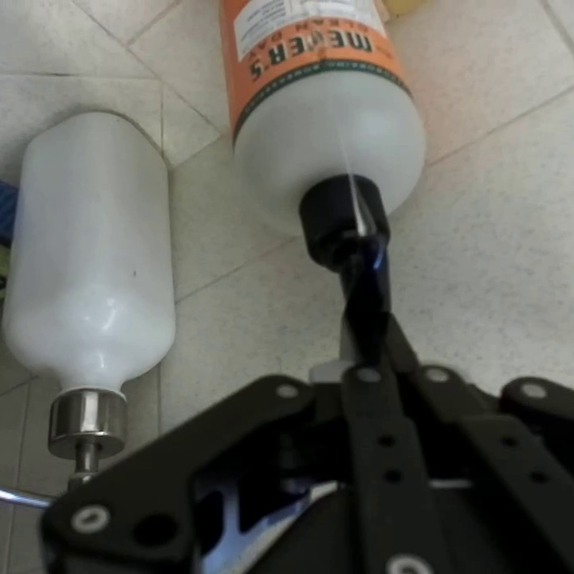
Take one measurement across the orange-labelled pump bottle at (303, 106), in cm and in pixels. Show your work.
True size ≈ 6.4 cm
Opposite edges: (229, 113), (412, 98)
Apparent size = √((412 - 229)² + (113 - 98)²) = 184 px
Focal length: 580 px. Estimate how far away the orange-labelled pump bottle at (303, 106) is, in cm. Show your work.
Distance = focal length × true size / apparent size = 580 × 6.4 / 184 = 20.2 cm
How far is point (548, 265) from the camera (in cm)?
19.2
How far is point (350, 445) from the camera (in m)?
0.095
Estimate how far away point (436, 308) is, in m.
0.211
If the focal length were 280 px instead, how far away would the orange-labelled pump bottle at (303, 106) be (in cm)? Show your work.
Distance = focal length × true size / apparent size = 280 × 6.4 / 184 = 9.7 cm
